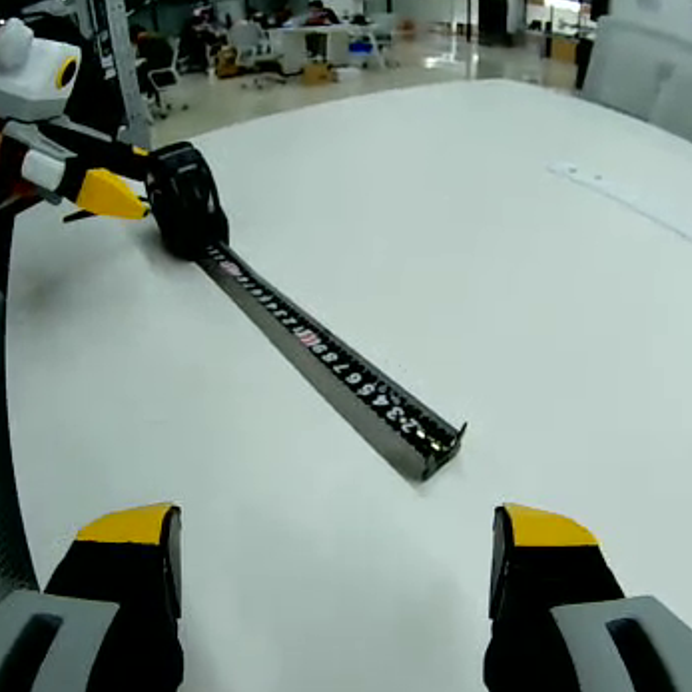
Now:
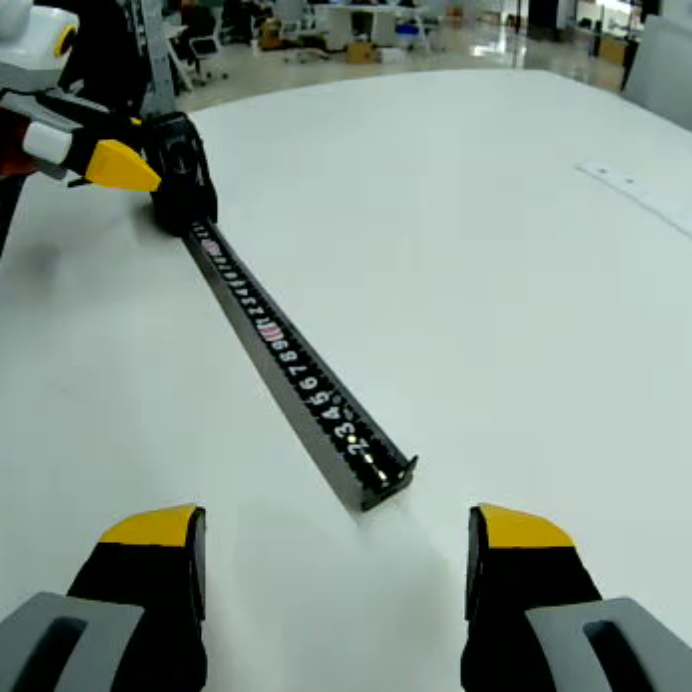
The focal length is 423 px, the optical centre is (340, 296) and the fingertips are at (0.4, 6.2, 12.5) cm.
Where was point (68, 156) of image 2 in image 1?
[61, 184]
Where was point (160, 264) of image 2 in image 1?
[178, 287]
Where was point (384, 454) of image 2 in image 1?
[435, 428]
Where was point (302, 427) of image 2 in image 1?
[354, 416]
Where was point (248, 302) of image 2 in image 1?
[280, 314]
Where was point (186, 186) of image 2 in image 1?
[197, 213]
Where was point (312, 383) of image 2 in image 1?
[356, 378]
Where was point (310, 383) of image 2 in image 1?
[355, 378]
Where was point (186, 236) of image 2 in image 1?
[201, 260]
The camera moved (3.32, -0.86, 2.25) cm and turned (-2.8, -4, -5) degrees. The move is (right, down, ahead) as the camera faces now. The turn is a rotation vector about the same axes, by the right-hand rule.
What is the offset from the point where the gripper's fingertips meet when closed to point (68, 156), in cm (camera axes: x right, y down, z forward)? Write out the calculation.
In image 1: (61, 184)
Lens distortion: too large to triangulate
Estimated depth ≈ 20.7 cm
Right of the camera ≈ -16.4 cm
Down from the camera ≈ -8.4 cm
From the fingertips = (right, down, depth) - fingertips = (-16.4, -8.4, 20.7) - (0.4, 6.2, 12.5) = (-16.8, -14.6, 8.2) cm
If I closed now, would that point be between the fingertips? no
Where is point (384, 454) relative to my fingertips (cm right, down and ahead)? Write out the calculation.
In image 1: (435, 428)
Lens distortion: small
Corrected for the turn = (435, 428) rotated by (2.8, 4, 5) degrees = (454, 417)
Disparity in x = 454 - 384 = 70 px
Pixels from centre = 454 - 340 = 114 px
Depth = (focal length * move right - pixels from centre * move ahead) / disparity = (423 * 3.32 - 114 * 2.25) / 70 = (1404.36 - 256.5) / 70 = 1147.86 / 70 = 16.4 cm
Right of the camera ≈ 1.8 cm
Down from the camera ≈ 6.5 cm
From the fingertips = (right, down, depth) - fingertips = (1.8, 6.5, 16.4) - (0.4, 6.2, 12.5) = (1.4, 0.3, 3.9) cm
If I closed now, would that point be between the fingertips? no
